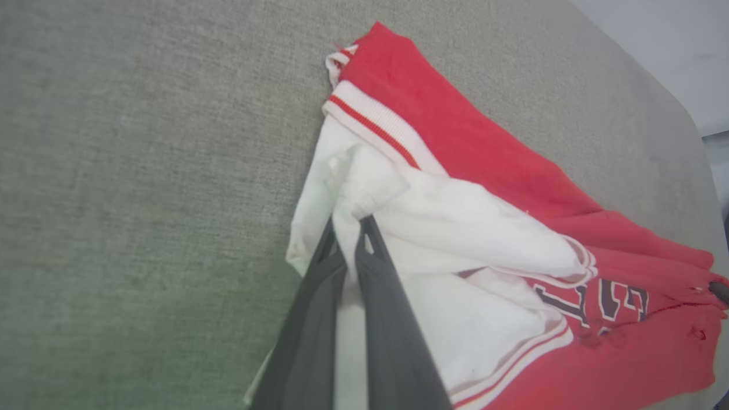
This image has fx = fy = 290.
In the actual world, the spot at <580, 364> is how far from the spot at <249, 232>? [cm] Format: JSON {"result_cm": 21.9}
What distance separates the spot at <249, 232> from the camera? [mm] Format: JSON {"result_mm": 112}
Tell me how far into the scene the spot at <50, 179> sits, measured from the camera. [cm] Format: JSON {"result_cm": 8.9}
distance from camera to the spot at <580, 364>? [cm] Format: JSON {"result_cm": 18.3}
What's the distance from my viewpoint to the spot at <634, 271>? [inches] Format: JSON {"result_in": 8.4}
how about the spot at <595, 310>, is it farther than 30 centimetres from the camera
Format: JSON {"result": false}
